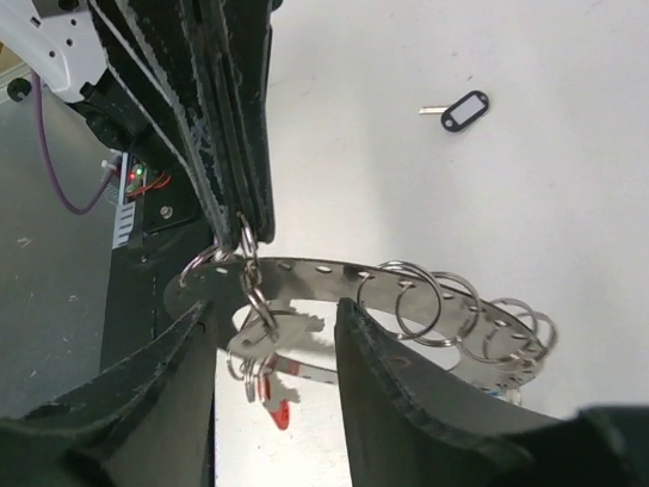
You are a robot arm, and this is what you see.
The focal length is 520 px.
(1) How far back from the lens is the point at (54,412), in centimeters?
Solution: 6.8
(2) Which has the larger distance to the camera, the point at (282,461) or the point at (51,118)?
Solution: point at (51,118)
(3) How far back from the lens is the point at (152,362), in centimeters?
Solution: 9.3
(4) distance from camera to the point at (342,474), in centimeters?
Solution: 37.8
(5) 54 centimetres: is the point at (631,209) farther than that from the camera?
Solution: nope
(6) i need the depth for the point at (51,59)
In centimeters, please.
Solution: 43.9
(7) Let me check the distance from the point at (51,118) to the point at (54,412). In centimeters, please.
Solution: 77.9
(8) how far apart the point at (342,474) and the point at (51,59)
In centimeters, please.
Solution: 42.5
